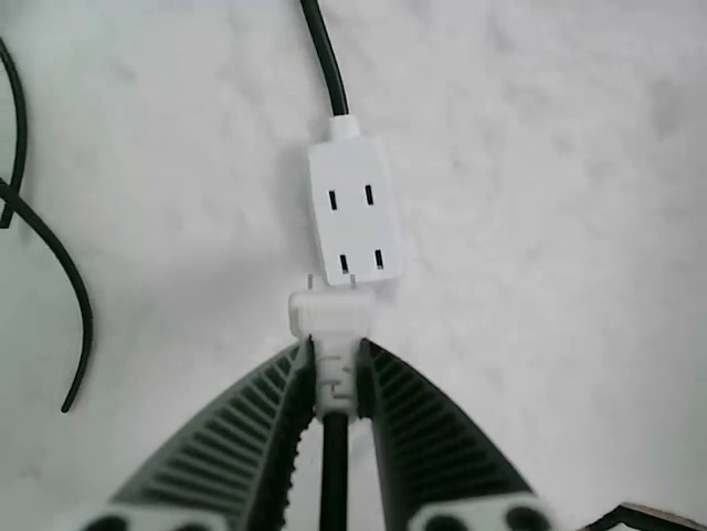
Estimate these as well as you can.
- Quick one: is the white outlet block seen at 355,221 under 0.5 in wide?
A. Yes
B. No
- B
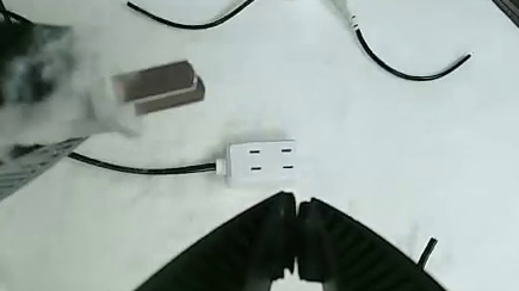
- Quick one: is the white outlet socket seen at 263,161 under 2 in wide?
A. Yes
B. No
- A
